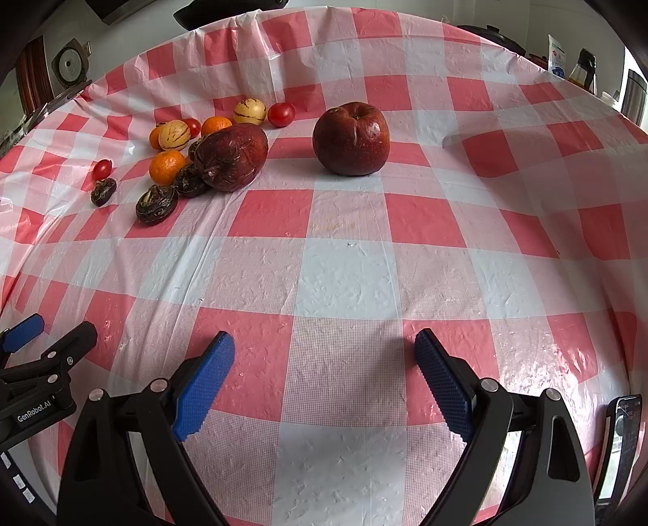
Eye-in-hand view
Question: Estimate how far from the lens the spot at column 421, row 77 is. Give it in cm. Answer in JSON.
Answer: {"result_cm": 23.5}

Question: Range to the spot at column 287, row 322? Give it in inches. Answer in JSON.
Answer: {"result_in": 5.0}

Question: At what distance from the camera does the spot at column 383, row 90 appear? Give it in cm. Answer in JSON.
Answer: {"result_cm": 25.7}

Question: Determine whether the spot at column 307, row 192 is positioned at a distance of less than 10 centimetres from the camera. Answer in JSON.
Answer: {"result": false}

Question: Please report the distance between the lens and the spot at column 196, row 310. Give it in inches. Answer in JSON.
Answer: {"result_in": 5.2}

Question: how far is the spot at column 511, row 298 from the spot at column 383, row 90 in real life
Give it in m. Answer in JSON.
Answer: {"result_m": 0.285}

